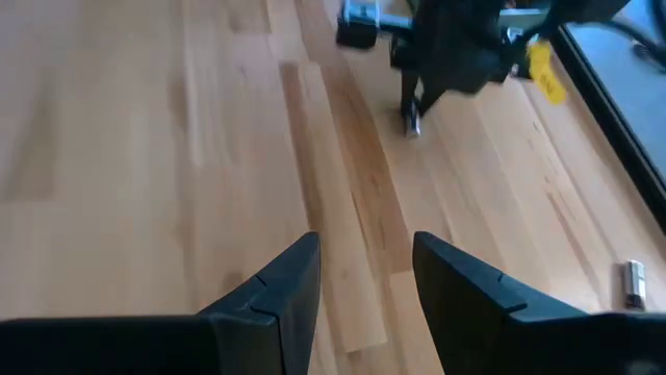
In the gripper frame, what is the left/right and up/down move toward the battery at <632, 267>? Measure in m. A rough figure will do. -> right 0.29; down 0.14
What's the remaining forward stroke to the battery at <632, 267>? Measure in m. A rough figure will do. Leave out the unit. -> 0.20
